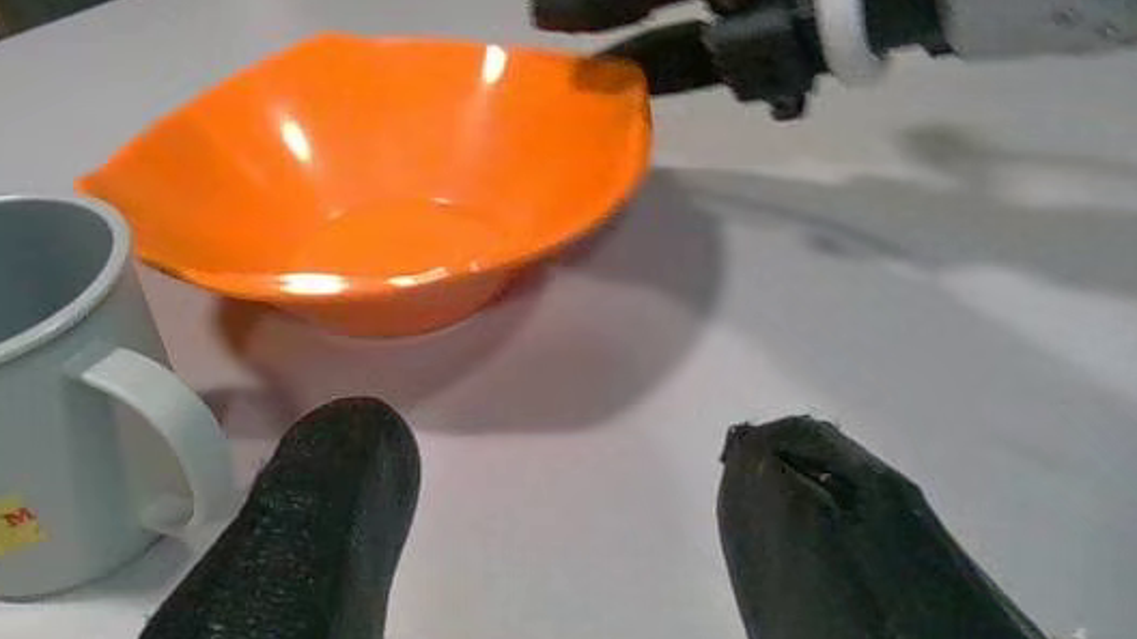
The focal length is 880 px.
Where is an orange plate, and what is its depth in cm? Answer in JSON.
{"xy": [360, 186], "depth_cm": 36.0}
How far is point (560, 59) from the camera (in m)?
0.338
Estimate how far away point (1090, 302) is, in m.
0.293
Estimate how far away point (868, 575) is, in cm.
6.7
